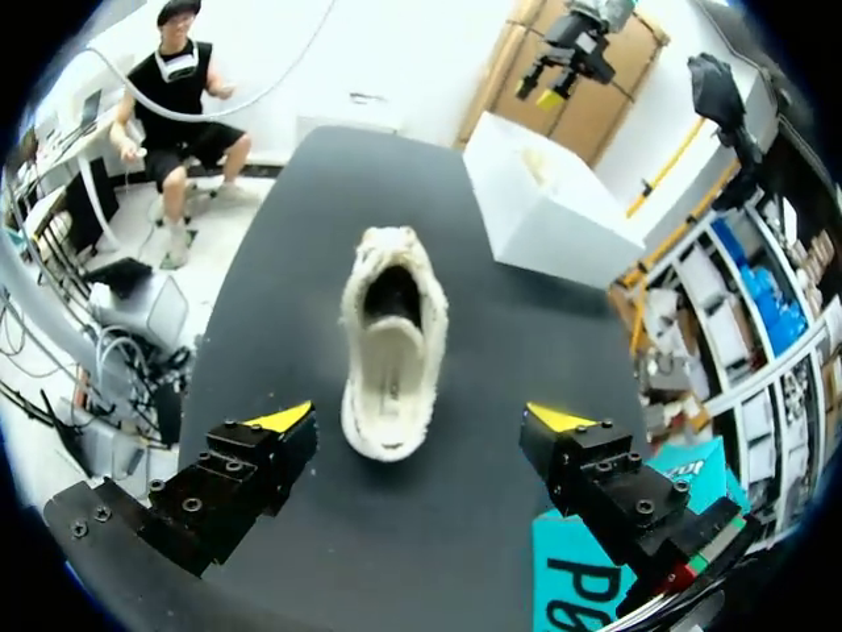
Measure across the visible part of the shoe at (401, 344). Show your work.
Real size ≈ 8.1 cm
Endpoints: (346, 344), (445, 344)
Size in pixels = 445 - 346 = 99 px
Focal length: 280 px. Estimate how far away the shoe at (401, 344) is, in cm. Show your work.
Depth = focal length · real size / size in pixels = 280 · 8.1 / 99 = 22.9 cm
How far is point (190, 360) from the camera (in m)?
0.715
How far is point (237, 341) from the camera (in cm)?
25.5
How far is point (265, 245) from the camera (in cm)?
32.9
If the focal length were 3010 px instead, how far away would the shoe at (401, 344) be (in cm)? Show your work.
Depth = focal length · real size / size in pixels = 3010 · 8.1 / 99 = 246.3 cm
